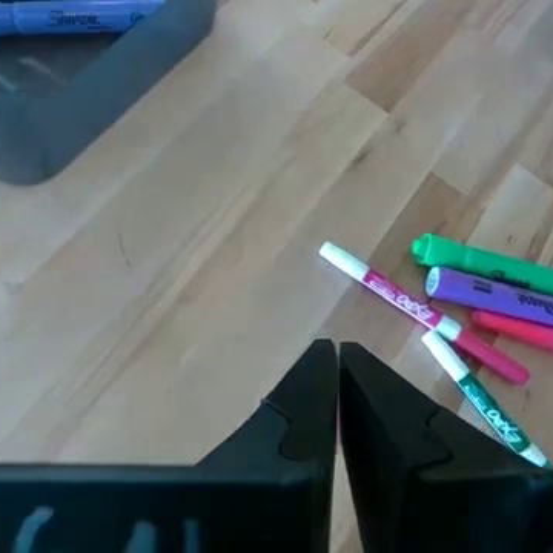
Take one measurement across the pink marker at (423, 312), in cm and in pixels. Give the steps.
Actual span ≈ 13.5 cm
Opposite edges: (323, 247), (526, 380)
Span in the image = √((526 − 323)² + (380 − 247)²) = 243 px
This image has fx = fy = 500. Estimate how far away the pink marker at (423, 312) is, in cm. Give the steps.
Depth = focal length × actual span / span in the image = 500 × 13.5 / 243 = 27.8 cm
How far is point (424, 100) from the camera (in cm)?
33.9
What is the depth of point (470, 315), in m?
0.291
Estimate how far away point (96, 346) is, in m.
0.244
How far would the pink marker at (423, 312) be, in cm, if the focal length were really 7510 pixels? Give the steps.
Depth = focal length × actual span / span in the image = 7510 × 13.5 / 243 = 417.2 cm
